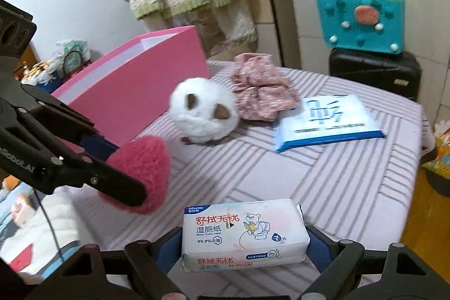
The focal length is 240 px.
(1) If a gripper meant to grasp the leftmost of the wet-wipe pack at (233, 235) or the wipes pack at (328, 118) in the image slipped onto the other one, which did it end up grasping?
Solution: The wipes pack
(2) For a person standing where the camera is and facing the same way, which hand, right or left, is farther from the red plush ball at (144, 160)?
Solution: Right
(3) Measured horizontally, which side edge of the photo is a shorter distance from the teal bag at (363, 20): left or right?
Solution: Right
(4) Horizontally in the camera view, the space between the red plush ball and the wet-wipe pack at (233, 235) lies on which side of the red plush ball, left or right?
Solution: Right
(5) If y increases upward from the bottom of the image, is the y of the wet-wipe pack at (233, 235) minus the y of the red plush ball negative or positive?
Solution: Negative
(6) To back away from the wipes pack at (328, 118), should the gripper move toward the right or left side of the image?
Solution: Left
